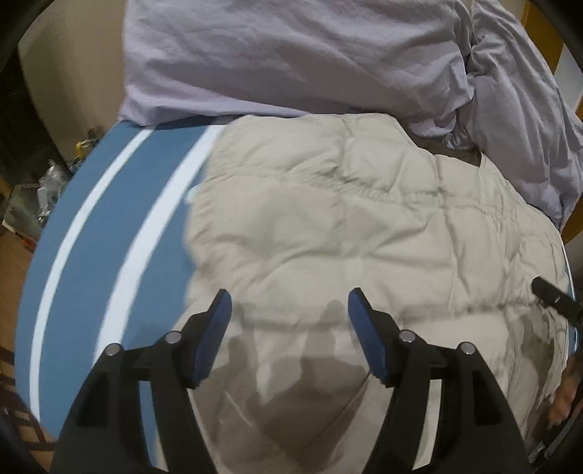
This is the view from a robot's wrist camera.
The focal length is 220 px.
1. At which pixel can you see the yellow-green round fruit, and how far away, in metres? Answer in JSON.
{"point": null, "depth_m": null}
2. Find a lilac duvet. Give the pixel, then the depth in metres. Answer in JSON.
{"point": [291, 54], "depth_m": 0.208}
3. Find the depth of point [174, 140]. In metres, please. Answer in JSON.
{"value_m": 0.259}
